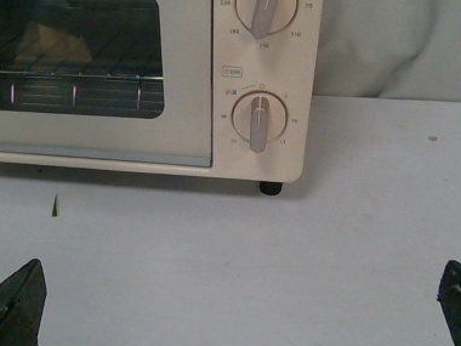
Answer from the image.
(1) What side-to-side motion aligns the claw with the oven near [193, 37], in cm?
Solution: 0.9 centimetres left
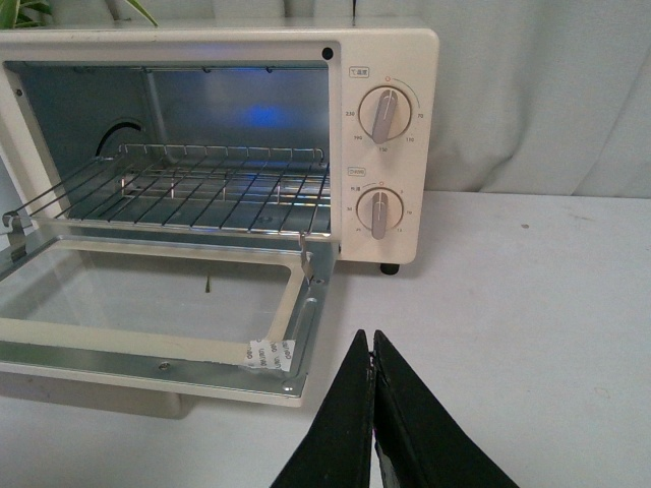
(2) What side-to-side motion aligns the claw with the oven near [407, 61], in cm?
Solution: 4.3 centimetres right
